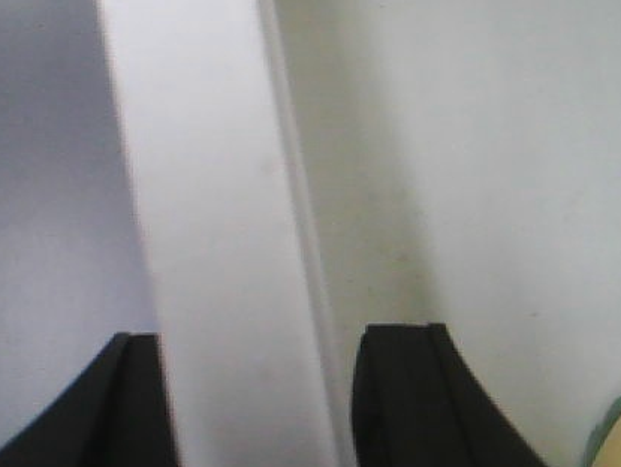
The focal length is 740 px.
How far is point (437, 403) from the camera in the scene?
9.3 cm

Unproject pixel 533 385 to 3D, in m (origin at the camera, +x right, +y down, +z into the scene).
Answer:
(0.083, 0.057, 0.286)

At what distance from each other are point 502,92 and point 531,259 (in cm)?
6.6

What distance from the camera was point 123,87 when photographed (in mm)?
80

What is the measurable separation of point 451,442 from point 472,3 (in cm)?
23.4

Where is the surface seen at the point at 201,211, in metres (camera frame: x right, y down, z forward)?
(-0.012, -0.002, 0.081)

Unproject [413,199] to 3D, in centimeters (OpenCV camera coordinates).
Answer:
(3.9, -1.3, 28.2)

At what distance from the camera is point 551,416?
0.285 metres

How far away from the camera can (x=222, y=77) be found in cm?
8.0

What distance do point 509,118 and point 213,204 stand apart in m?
0.230

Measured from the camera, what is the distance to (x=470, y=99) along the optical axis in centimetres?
28.6

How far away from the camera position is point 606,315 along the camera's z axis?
0.292 meters

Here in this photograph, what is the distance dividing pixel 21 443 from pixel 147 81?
0.044 meters

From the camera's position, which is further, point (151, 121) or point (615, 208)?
point (615, 208)

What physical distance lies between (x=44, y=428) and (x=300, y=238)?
3.8 centimetres

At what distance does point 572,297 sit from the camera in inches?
11.42

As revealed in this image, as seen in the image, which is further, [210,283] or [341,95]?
[341,95]

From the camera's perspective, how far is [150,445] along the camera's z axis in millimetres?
88

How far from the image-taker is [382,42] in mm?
279

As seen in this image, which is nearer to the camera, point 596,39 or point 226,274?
point 226,274

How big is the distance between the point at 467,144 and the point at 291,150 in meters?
0.213
